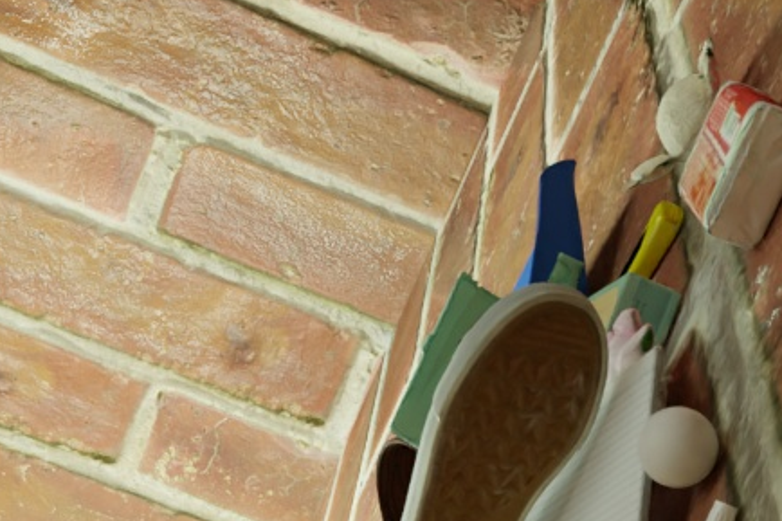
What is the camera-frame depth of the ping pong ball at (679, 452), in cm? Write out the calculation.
Opposite edges: (679, 405), (679, 489)
Actual size across the line of sight: about 4.1 cm
Size in pixels = 489 - 405 = 84 px
Focal length: about 1650 px
Depth = focal length * actual size / size in pixels = 1650 * 4.1 / 84 = 80.5 cm
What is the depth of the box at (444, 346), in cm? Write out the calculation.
Opposite edges: (389, 435), (578, 258)
Actual size across the line of sight: about 17.5 cm
Size in pixels = sqrt((578 - 389)^2 + (435 - 258)^2) = 259 px
Depth = focal length * actual size / size in pixels = 1650 * 17.5 / 259 = 111.5 cm
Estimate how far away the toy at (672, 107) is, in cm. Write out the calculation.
Opposite edges: (705, 40), (641, 184)
Actual size across the line of sight: about 10.2 cm
Size in pixels = sqrt((705 - 641)^2 + (184 - 40)^2) = 158 px
Depth = focal length * actual size / size in pixels = 1650 * 10.2 / 158 = 106.5 cm
